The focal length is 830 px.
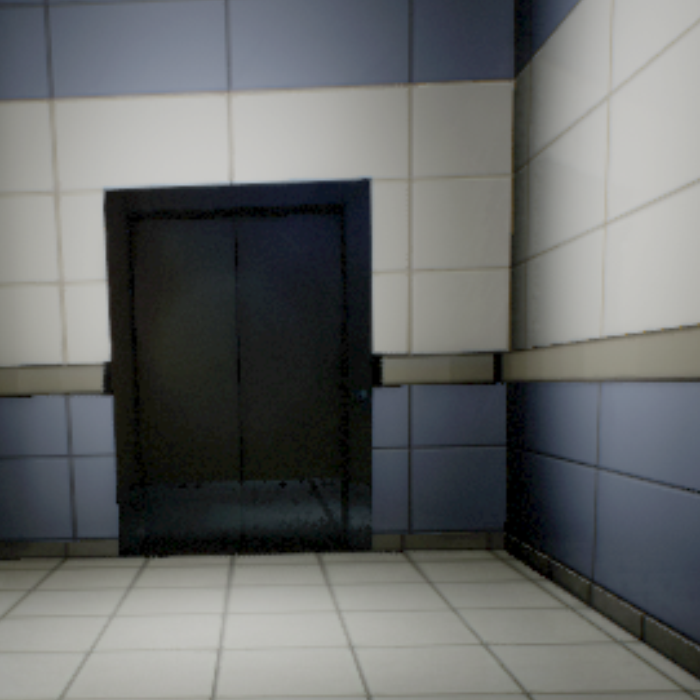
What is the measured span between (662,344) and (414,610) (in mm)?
1454

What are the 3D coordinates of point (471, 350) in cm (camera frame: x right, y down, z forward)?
(66, 5, 497)

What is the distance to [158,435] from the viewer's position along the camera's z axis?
4842 mm

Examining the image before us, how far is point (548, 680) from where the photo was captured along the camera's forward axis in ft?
8.89

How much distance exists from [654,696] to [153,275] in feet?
11.4

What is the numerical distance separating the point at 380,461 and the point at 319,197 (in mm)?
1528

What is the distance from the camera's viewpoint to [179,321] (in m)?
4.89

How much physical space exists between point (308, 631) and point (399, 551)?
1690 mm

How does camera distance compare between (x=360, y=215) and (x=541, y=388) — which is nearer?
(x=541, y=388)

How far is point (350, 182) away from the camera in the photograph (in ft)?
16.1

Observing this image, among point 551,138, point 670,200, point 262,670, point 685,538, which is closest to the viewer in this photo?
point 262,670

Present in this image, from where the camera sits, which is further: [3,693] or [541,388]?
[541,388]

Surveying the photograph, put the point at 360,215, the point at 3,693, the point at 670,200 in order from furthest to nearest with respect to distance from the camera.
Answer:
the point at 360,215
the point at 670,200
the point at 3,693

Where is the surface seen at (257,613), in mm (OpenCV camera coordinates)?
(-412, 1166, 3472)

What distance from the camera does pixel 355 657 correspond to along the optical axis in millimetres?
2905

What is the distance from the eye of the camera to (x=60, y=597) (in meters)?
3.70

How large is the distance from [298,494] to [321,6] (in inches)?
107

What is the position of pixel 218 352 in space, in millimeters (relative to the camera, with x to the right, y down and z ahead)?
(-800, 43, 4904)

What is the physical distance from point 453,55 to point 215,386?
222 cm

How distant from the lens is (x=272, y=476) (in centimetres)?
491

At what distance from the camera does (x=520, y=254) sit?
4.82m

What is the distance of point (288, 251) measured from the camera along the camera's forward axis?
4.99 meters

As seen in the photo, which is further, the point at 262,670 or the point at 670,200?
the point at 670,200
